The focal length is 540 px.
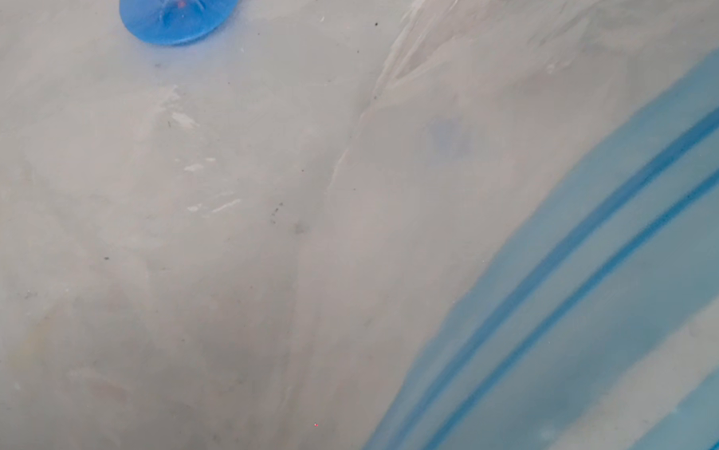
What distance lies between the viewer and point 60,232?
201 mm

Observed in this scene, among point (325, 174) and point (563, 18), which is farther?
point (563, 18)

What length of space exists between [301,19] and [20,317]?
0.162 metres

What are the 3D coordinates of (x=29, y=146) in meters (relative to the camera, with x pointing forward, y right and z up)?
(0.222, -0.139, 0.030)

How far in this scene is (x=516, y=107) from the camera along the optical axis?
21.8 centimetres

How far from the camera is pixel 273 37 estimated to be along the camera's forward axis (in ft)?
0.795

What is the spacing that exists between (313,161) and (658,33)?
0.144 meters

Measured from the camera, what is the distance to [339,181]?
0.676 feet

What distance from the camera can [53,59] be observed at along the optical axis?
244mm

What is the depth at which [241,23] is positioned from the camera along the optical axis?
0.247 meters

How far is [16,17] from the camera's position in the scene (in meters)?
0.258

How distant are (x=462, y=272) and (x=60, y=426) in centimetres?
14.4

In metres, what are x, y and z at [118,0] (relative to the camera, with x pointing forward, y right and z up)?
(0.259, -0.114, 0.097)

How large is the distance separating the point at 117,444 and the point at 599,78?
216 mm

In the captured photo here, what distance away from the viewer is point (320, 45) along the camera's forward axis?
23.8 centimetres

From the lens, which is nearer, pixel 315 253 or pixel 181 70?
pixel 315 253

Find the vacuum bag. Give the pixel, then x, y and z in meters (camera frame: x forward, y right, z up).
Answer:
[178,203], at (0.205, -0.070, 0.007)

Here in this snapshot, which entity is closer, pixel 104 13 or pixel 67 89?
pixel 67 89
